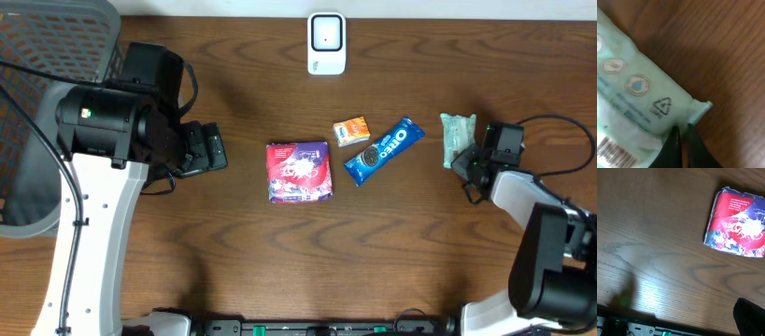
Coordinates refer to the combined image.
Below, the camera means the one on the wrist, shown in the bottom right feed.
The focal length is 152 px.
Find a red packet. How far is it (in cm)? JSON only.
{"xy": [742, 223], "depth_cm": 30.5}
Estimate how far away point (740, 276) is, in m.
0.40
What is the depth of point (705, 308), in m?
0.42
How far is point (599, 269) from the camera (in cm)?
36.7
